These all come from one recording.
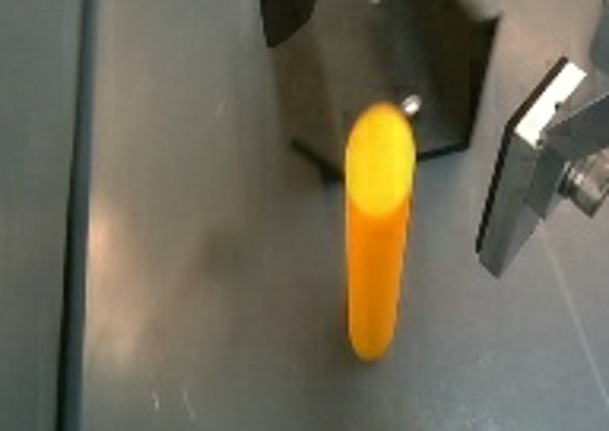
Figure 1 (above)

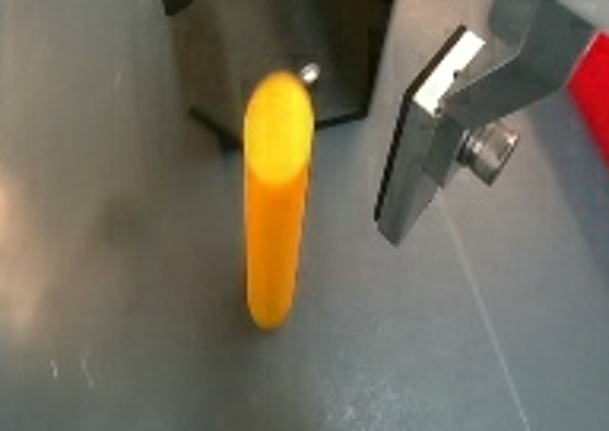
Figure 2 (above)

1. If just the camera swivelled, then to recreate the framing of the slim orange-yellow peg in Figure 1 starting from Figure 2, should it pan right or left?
Left.
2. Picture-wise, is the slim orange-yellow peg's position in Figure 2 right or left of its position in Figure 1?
Left.
